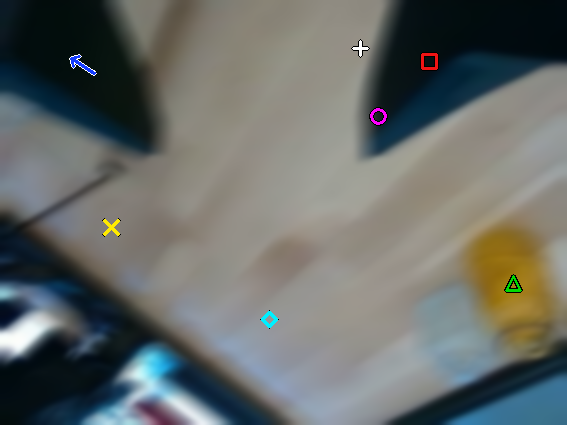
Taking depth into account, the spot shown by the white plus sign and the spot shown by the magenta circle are 10.1 inches apart.
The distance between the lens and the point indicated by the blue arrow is 2.8 inches.
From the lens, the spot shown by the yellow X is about 20.6 inches away.
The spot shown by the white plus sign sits 12.5 inches from the camera.
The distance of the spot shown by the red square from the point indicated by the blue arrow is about 2.6 inches.
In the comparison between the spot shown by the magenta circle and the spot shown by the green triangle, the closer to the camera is the spot shown by the magenta circle.
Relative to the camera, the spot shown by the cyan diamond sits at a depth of 20.1 inches.
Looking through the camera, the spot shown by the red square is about 2.5 inches away.
